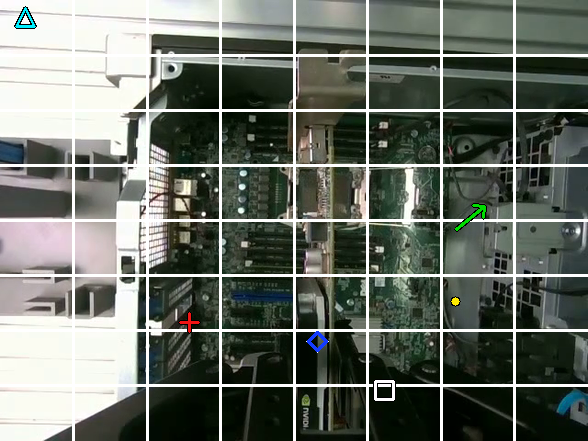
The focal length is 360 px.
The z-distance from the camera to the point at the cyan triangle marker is 16.2 in.
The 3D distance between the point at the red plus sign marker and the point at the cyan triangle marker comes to 15.6 in.
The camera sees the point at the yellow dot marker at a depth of 16.9 in.
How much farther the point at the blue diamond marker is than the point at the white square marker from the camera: 2.0 in.
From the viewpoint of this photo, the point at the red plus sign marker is 15.5 in away.
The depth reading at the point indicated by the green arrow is 16.7 in.
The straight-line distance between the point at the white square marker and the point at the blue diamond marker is 2.0 in.
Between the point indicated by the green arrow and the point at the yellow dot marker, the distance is 4.7 in.
